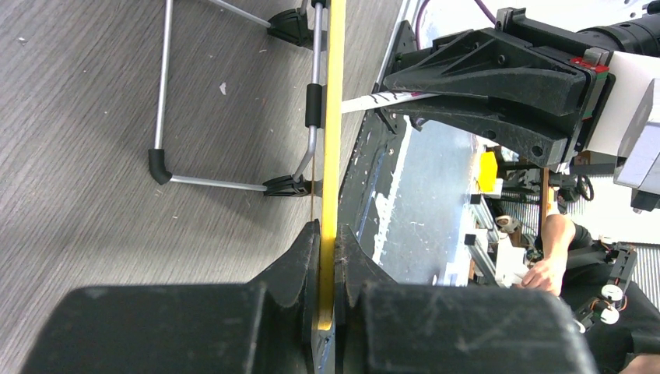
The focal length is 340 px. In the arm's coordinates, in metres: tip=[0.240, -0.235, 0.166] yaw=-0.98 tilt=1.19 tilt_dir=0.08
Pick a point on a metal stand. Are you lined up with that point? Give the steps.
Metal stand: pixel (285, 26)
Where the gripper would land if lowered vertically: (161, 222)
Offset right in the image ≈ 0.100 m
Offset up in the image ≈ 0.186 m
Image right, in the arm's axes = (cos(yaw), sin(yaw)) = (cos(-0.98), sin(-0.98)) = (0.557, -0.830)
Image up, in the arm's axes = (-sin(yaw), cos(yaw)) = (0.830, 0.557)
Move = offset right × image right + offset up × image up = 0.100 × (0.557, -0.830) + 0.186 × (0.830, 0.557) = (0.210, 0.021) m
Goal = tip + move = (0.240, -0.235) + (0.210, 0.021) = (0.450, -0.214) m
Length of the move = √(0.210² + 0.021²) = 0.211 m
Lined up (within 0.02 m)? 0.211 ≥ 0.02, so no
